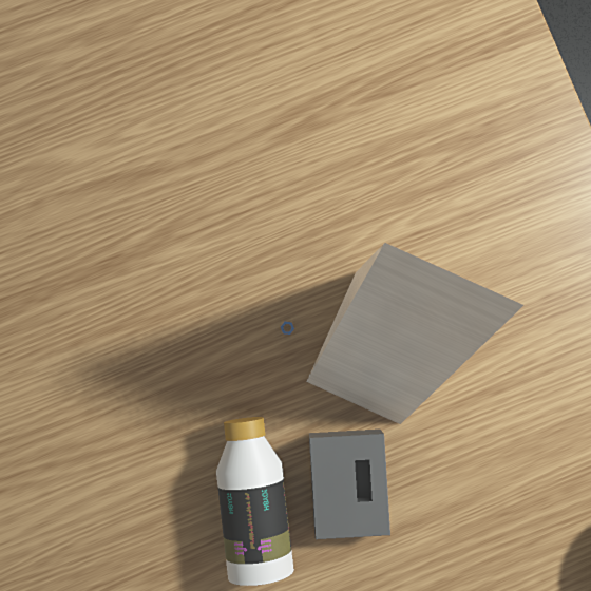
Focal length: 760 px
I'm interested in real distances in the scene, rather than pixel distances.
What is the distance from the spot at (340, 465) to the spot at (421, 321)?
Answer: 162 millimetres
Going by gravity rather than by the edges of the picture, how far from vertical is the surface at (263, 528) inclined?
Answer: 73 deg
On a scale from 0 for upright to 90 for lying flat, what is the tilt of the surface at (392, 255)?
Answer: 26 deg
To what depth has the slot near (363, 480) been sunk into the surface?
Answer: 15 millimetres
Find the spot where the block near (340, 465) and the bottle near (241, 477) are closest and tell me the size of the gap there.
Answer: 18 millimetres
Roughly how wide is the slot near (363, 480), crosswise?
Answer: 11 millimetres
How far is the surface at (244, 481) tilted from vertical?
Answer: 84 deg
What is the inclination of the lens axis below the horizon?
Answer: 87 deg
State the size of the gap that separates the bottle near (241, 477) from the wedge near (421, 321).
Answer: 46 millimetres
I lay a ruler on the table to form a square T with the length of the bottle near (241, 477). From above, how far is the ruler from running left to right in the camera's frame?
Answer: 5 deg
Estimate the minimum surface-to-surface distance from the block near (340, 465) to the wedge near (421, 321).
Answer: 10 millimetres
